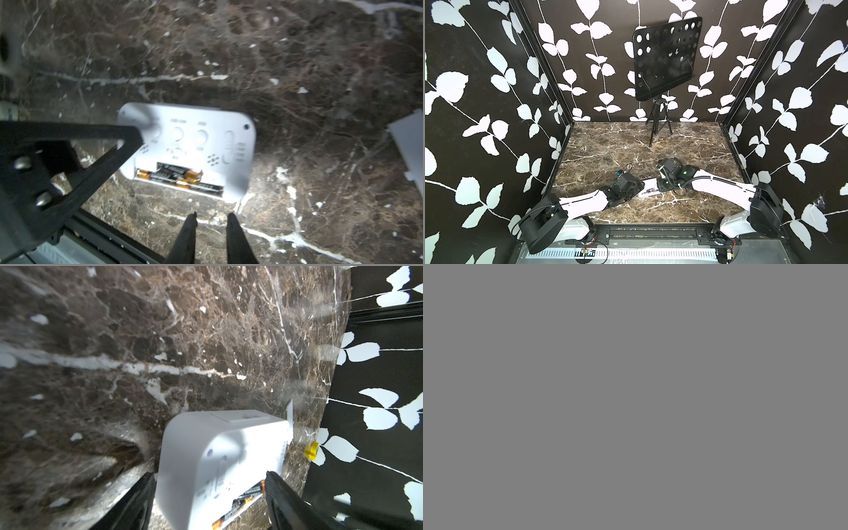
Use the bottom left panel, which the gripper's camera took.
In the gripper's own frame, the alarm @ (217, 449)'s up/down displacement from the approach line is 0.023 m up.
Lining my fingers up with the alarm @ (217, 449) takes a sideways move of 0.006 m right.
The camera is separated from the alarm @ (217, 449) by 0.085 m.
